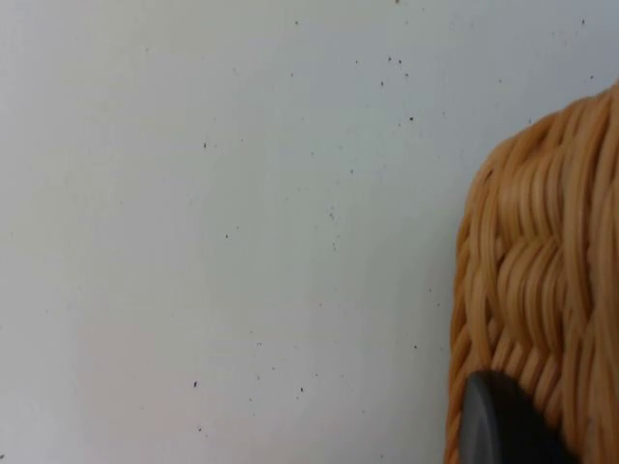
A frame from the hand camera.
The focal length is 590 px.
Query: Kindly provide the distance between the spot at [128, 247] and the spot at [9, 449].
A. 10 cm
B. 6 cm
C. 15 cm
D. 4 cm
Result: B
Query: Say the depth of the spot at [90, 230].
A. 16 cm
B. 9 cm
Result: A
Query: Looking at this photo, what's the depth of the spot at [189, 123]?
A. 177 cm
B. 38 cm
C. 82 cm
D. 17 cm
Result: D
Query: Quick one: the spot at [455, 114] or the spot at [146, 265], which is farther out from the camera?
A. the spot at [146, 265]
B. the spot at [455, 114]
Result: B
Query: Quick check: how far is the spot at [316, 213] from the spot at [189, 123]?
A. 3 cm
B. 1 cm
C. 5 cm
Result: C
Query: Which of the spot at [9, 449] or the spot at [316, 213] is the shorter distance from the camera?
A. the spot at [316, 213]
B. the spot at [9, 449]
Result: B
